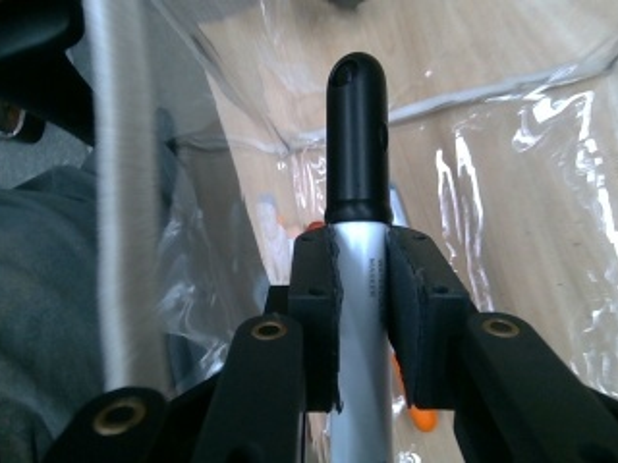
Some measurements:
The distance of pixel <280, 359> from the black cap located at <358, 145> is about 53mm.
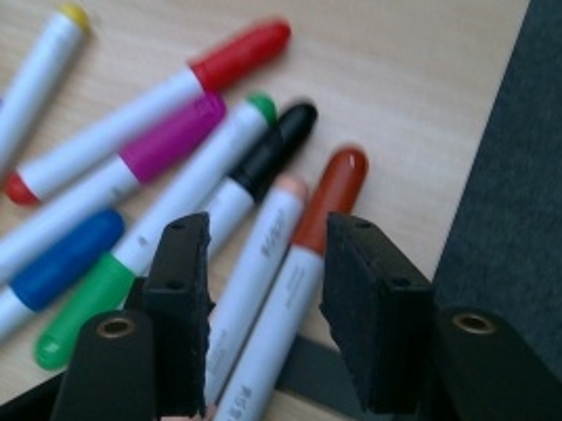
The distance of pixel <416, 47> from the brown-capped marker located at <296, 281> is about 121mm.
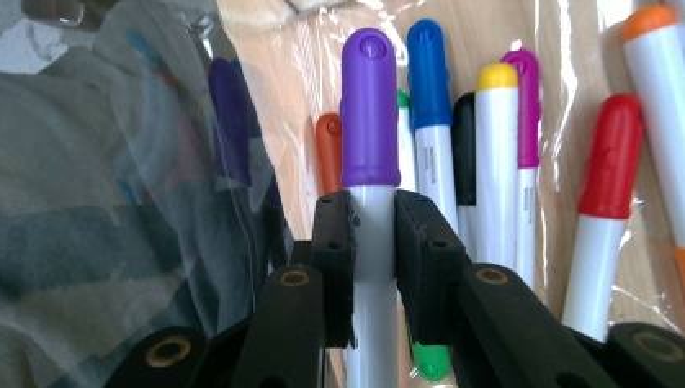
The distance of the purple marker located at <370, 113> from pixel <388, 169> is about 18mm.
